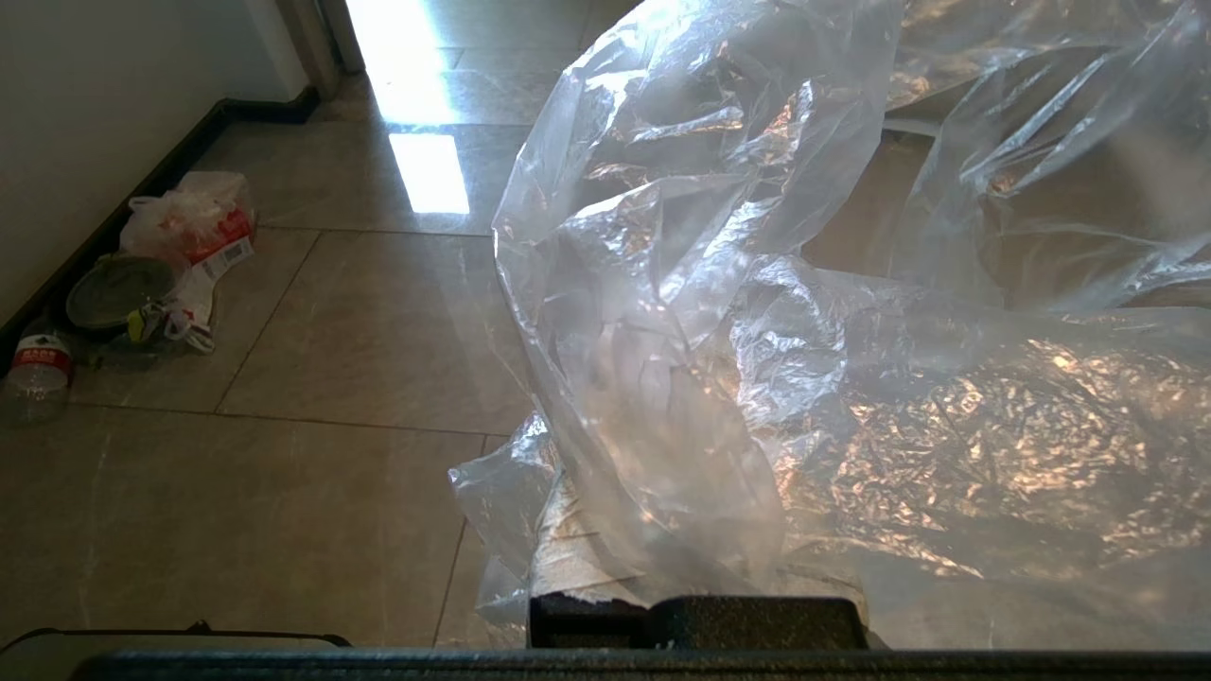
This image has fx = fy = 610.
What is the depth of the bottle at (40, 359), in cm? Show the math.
Real span ≈ 16.0 cm
Endpoints: (30, 422), (48, 319)
Apparent span = √((48 − 30)² + (422 − 319)²) = 105 px
Depth = focal length × real span / apparent span = 610 × 16.0 / 105 = 93.0 cm
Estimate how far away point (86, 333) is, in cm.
89.4
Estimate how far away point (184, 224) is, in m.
1.009
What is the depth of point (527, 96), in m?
1.422
